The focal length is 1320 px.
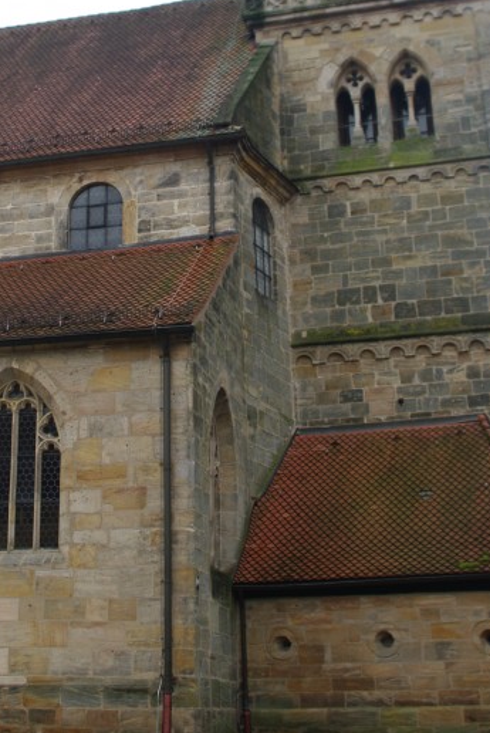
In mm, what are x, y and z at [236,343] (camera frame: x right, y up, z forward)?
(-129, 356, 19927)

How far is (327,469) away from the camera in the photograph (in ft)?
68.7

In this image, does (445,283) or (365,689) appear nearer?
(365,689)

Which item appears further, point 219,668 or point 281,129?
point 281,129

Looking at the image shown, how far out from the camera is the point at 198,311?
17.8 m

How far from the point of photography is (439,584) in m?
18.4

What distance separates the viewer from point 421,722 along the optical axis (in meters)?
18.2

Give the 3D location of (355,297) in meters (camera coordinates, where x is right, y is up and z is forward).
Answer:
(1.89, 1.18, 22.62)

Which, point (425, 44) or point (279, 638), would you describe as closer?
point (279, 638)

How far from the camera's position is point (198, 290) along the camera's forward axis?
18524 millimetres

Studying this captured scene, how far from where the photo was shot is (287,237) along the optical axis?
23003 millimetres

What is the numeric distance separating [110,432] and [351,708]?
16.4 ft

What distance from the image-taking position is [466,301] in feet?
72.5

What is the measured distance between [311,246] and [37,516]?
7742 millimetres

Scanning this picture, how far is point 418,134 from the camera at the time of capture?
76.4 ft

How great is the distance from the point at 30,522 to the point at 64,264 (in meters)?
4.44

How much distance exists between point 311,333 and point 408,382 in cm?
184

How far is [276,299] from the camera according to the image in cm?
2205

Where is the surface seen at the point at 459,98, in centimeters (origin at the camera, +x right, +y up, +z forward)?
(380, 473, 2319)

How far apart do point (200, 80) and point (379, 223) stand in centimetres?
405

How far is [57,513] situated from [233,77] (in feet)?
29.6
